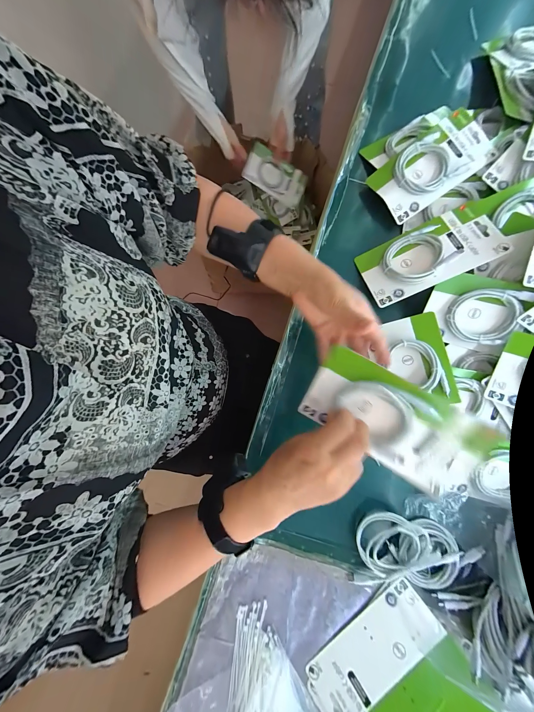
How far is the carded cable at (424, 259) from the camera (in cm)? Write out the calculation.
Edges: (364, 283), (494, 226)
Physical size ~ 21.4 cm
Apparent size = sqrt((494 - 364)**2 + (283 - 226)**2) = 142 px
Focal length ~ 240 px
Depth = focal length * physical size / apparent size = 240 * 21.4 / 142 = 36.2 cm
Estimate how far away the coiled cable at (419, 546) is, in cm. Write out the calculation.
Edges: (356, 542), (484, 552)
Physical size ~ 17.8 cm
Apparent size = sqrt((484 - 356)**2 + (552 - 542)**2) = 128 px
Depth = focal length * physical size / apparent size = 240 * 17.8 / 128 = 33.4 cm
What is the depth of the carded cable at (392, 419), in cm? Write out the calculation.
Edges: (330, 350), (507, 452)
Physical size ~ 22.8 cm
Apparent size = sqrt((507 - 330)**2 + (452 - 350)**2) = 204 px
Depth = focal length * physical size / apparent size = 240 * 22.8 / 204 = 26.8 cm
